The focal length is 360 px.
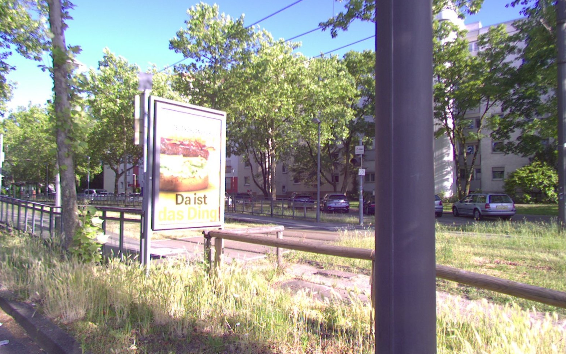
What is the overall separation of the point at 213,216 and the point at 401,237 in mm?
6887

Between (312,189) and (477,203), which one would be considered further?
(312,189)

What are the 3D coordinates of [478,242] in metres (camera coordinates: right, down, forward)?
(5.21, 1.71, 9.80)

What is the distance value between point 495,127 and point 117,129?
110 ft

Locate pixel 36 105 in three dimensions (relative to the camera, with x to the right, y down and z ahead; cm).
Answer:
(-3330, -940, 4810)

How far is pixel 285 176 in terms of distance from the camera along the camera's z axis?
5385 cm

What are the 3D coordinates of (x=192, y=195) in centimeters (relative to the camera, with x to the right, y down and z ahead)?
(-145, 29, 575)

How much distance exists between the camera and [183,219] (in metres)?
5.63

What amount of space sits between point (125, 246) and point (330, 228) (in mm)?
8036

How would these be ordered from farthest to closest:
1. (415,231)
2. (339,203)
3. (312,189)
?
(312,189) > (339,203) > (415,231)

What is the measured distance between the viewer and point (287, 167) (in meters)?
48.0

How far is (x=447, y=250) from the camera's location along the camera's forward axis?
26.0 feet

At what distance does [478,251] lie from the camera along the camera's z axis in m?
8.26

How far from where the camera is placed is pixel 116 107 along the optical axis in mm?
32904

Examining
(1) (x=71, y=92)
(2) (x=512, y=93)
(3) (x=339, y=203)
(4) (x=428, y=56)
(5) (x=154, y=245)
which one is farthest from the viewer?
(2) (x=512, y=93)

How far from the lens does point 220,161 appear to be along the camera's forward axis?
6.20 m

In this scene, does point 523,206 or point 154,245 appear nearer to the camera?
point 154,245

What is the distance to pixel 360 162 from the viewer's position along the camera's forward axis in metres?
47.4

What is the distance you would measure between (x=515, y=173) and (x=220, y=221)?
118ft

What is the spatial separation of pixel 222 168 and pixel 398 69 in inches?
179

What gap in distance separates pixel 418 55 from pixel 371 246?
280 inches

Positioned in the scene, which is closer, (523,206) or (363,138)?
(523,206)

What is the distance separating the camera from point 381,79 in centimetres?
215
